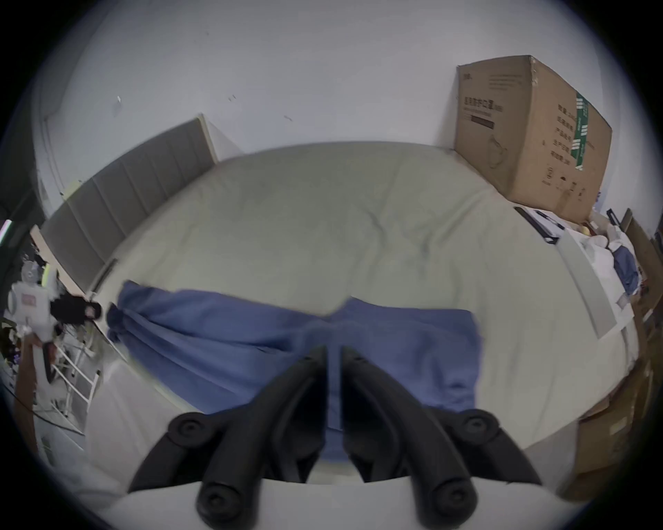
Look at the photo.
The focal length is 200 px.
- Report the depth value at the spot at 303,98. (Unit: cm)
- 80.0 cm
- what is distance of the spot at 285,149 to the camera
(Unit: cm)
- 93.2 cm
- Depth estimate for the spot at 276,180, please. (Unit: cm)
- 59.5 cm
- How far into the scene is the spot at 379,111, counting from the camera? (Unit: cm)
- 80.1 cm
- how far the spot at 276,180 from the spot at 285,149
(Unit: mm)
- 489 mm
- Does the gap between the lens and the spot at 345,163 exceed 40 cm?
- yes
